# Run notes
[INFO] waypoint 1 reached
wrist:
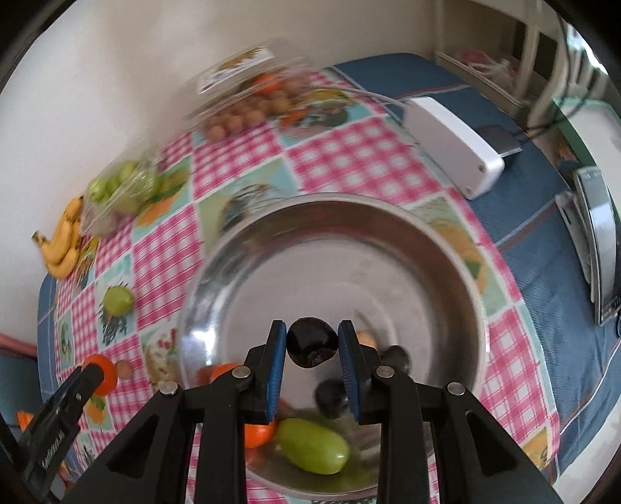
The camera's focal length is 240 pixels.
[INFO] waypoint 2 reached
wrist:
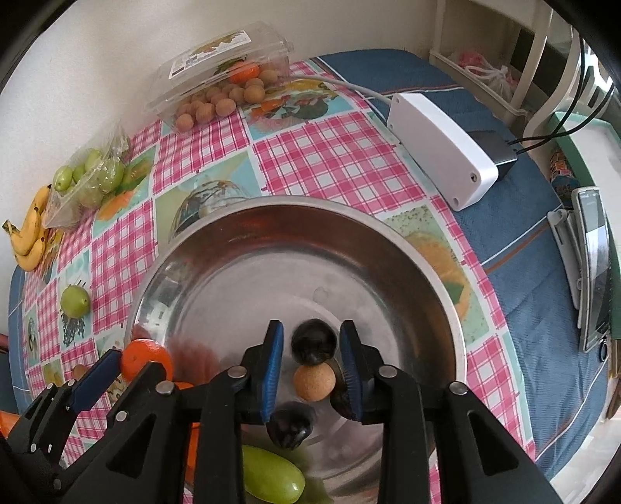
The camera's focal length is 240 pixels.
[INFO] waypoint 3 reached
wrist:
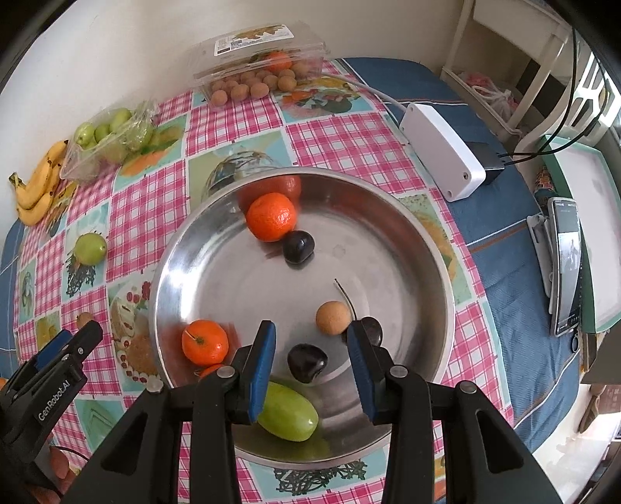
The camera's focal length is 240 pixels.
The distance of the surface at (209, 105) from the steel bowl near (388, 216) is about 29.4 cm.
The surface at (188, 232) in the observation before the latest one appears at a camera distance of 15.6 cm.
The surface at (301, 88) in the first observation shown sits 27.8 cm from the camera.
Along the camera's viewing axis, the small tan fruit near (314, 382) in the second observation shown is 12.8 cm out.
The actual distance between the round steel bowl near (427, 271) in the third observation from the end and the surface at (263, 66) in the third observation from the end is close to 28.9 cm.
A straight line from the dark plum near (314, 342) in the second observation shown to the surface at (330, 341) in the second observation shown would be 1.1 cm long.
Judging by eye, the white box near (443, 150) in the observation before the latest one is 15.3 cm from the camera.
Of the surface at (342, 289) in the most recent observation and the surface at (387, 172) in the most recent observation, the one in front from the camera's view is the surface at (342, 289) in the most recent observation.
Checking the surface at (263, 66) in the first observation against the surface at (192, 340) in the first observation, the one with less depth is the surface at (192, 340) in the first observation.
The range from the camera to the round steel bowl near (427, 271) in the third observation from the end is 16.2 cm.
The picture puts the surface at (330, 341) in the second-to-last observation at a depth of 13.8 cm.
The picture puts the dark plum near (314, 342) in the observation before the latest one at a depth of 13.5 cm.
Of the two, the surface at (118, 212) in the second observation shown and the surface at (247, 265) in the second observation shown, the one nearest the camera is the surface at (247, 265) in the second observation shown.
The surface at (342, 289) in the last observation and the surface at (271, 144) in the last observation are 17.5 cm apart.
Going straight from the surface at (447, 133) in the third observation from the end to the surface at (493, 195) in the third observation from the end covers 7.8 cm.
